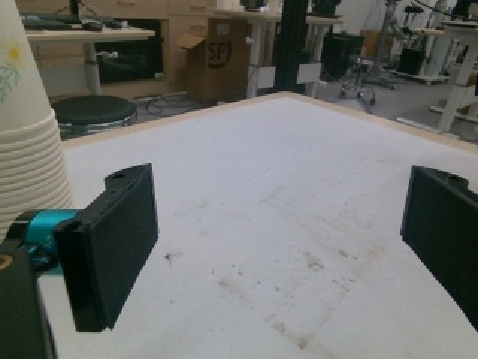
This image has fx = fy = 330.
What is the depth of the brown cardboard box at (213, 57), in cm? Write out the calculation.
Actual size ≈ 61.8 cm
Opposite edges: (213, 20), (213, 100)
Apparent size = 100 - 20 = 80 px
Depth = focal length * actual size / apparent size = 330 * 61.8 / 80 = 254.9 cm
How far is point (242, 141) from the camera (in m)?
0.476
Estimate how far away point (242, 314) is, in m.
0.216
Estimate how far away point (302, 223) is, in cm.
31.1
